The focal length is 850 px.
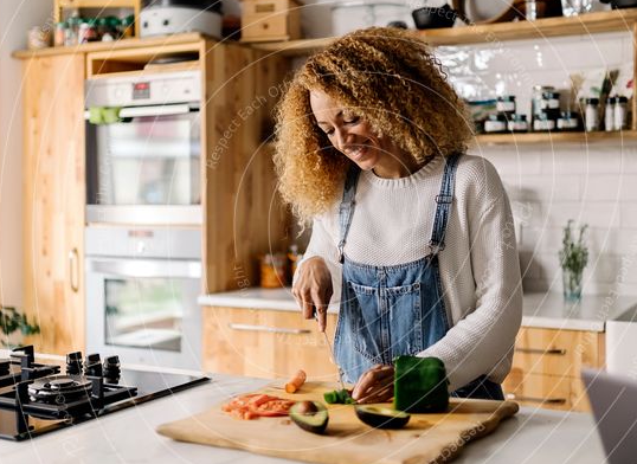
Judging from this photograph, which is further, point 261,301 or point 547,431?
point 261,301

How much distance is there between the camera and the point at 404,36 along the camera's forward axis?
2.04m

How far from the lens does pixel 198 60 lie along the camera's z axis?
3.38 meters

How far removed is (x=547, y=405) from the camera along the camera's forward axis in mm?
2641

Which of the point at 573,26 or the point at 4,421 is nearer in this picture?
the point at 4,421

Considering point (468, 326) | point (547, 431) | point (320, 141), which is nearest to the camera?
point (547, 431)

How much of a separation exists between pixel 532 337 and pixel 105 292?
73.0 inches

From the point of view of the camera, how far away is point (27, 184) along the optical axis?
153 inches

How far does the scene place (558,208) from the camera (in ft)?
10.5

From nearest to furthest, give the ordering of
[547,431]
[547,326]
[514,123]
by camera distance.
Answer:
[547,431] → [547,326] → [514,123]

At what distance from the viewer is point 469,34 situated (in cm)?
307

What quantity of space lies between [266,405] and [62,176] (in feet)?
8.86

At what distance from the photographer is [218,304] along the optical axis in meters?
3.29

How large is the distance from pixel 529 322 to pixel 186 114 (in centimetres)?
161

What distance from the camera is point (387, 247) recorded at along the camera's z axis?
179cm

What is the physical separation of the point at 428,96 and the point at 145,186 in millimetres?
2015

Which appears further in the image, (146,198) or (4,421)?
(146,198)

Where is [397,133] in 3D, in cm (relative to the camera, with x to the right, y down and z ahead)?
(16, -20, 174)

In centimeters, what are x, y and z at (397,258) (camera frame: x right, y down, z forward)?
(16, 6, 177)

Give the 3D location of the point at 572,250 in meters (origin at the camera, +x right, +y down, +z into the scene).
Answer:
(0.93, 0.07, 3.08)

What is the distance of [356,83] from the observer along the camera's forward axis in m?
1.72

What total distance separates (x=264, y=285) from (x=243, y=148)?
1.87 ft

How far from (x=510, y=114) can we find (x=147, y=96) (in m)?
1.46
